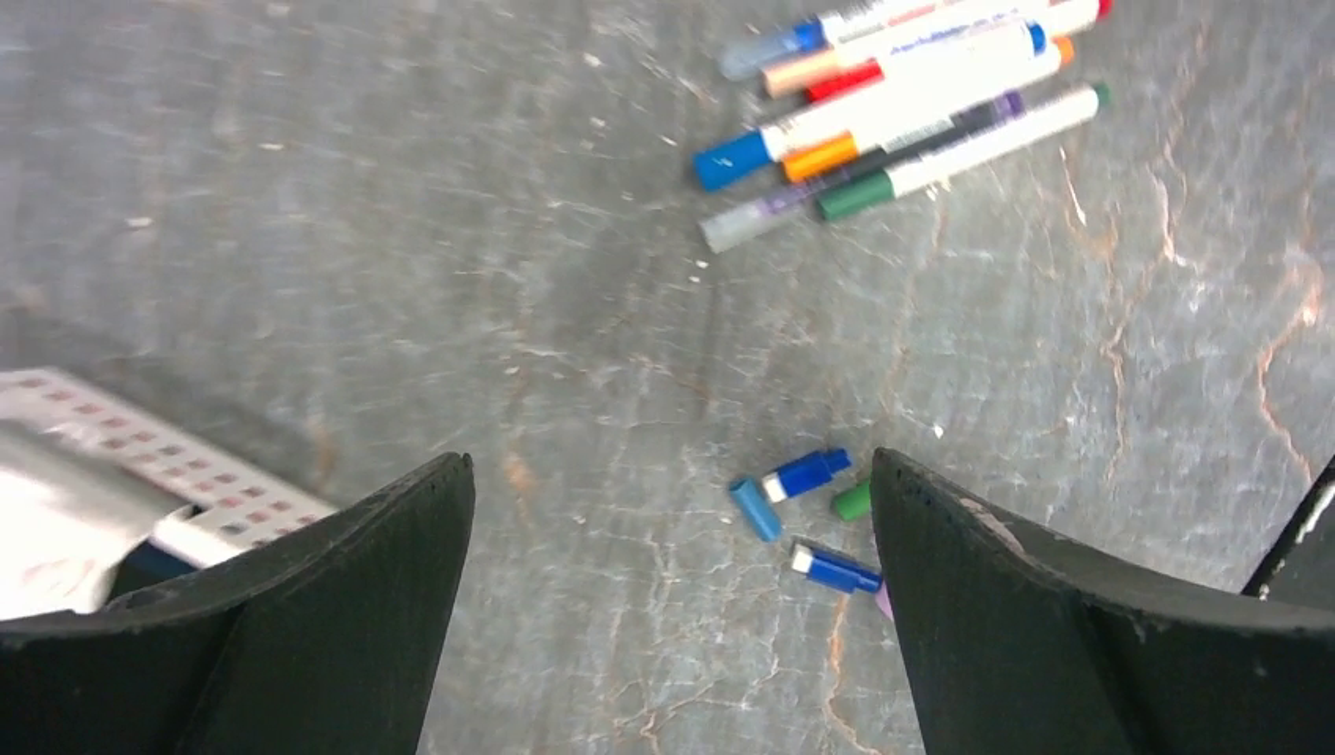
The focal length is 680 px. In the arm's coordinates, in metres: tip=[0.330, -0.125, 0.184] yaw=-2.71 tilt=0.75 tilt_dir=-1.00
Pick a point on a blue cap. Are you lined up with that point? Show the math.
Blue cap: at (734, 158)
Where the gripper would land, going straight down: (719, 368)
Error right in the picture ≈ 0.008 m
Error up in the picture ≈ 0.091 m
Picture right, in the arm's axes = (cos(yaw), sin(yaw)) = (cos(-2.71), sin(-2.71)) = (-0.908, -0.418)
Picture up, in the arm's axes = (-sin(yaw), cos(yaw)) = (0.418, -0.908)
Move = error right * picture right + error up * picture up = 0.008 * (-0.908, -0.418) + 0.091 * (0.418, -0.908) = (0.031, -0.086) m
New position = tip + move = (0.330, -0.125) + (0.031, -0.086) = (0.361, -0.211) m
Length of the move = sqrt(0.031^2 + (-0.086)^2) = 0.091 m
Lined up (within 0.02 m)? 0.091 >= 0.02, so no
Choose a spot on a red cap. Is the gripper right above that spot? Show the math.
Red cap: at (855, 77)
Where the gripper would land, going straight down: (719, 368)
Error right in the picture ≈ 0.056 m
Error up in the picture ≈ 0.123 m
Picture right, in the arm's axes = (cos(yaw), sin(yaw)) = (cos(-2.71), sin(-2.71)) = (-0.908, -0.418)
Picture up, in the arm's axes = (-sin(yaw), cos(yaw)) = (0.418, -0.908)
Move = error right * picture right + error up * picture up = 0.056 * (-0.908, -0.418) + 0.123 * (0.418, -0.908) = (0.001, -0.135) m
New position = tip + move = (0.330, -0.125) + (0.001, -0.135) = (0.331, -0.260) m
Length of the move = sqrt(0.001^2 + (-0.135)^2) = 0.135 m
Lined up (within 0.02 m)? 0.135 >= 0.02, so no
